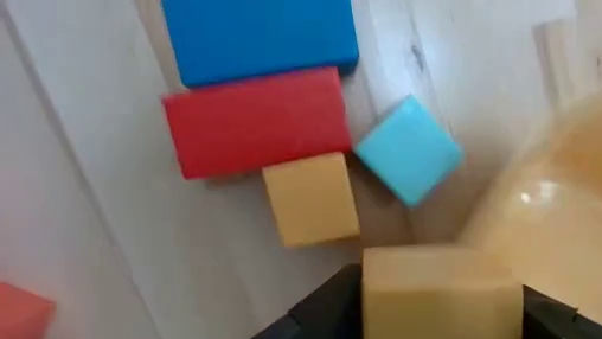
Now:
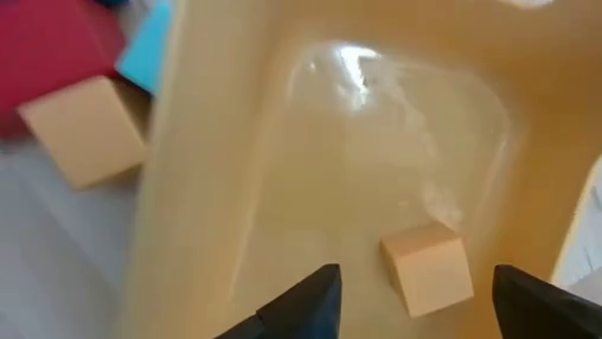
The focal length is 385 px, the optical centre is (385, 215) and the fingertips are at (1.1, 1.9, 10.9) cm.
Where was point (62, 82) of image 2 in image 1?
[307, 152]
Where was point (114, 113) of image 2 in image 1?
[342, 188]
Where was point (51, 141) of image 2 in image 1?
[278, 200]
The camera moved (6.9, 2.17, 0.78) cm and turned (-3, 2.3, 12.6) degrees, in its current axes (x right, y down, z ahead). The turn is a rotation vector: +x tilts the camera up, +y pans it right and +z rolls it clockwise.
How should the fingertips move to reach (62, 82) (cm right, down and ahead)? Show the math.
Same point in image 1: (307, 152)
Lens distortion: small
Corrected for the turn = (307, 152) rotated by (3, -2.3, -12.6) degrees = (276, 151)
Parallax in x = 276 - 62 = 214 px
Pixels from centre = 276 - 385 = -109 px
Depth = (focal length * move right - pixels from centre * move ahead) / parallax = (385 * 6.9 - (-109) * 0.78) / 214 = (2656.5 - (-85.02)) / 214 = 2741.52 / 214 = 12.8 cm
Right of the camera ~ -10.9 cm
Down from the camera ~ -4.5 cm
From the fingertips = (right, down, depth) - fingertips = (-10.9, -4.5, 12.8) - (1.1, 1.9, 10.9) = (-12.0, -6.4, 1.9) cm
Would closing now pinch that exact spot? no
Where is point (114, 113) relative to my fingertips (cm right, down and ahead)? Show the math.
Same point in image 1: (342, 188)
Lens distortion: small
Corrected for the turn = (342, 188) rotated by (3, -2.3, -12.6) degrees = (319, 179)
Parallax in x = 319 - 114 = 205 px
Pixels from centre = 319 - 385 = -66 px
Depth = (focal length * move right - pixels from centre * move ahead) / parallax = (385 * 6.9 - (-66) * 0.78) / 205 = (2656.5 - (-51.48)) / 205 = 2707.98 / 205 = 13.2 cm
Right of the camera = (x - centre x) * depth / focal length = (114 - 385) * 13.2 / 385 = -9.3 cm
Down from the camera = (y - centre y) * depth / focal length = (113 - 215) * 13.2 / 385 = -3.5 cm
From the fingertips = (right, down, depth) - fingertips = (-9.3, -3.5, 13.2) - (1.1, 1.9, 10.9) = (-10.4, -5.4, 2.3) cm
Would closing now pinch that exact spot? no
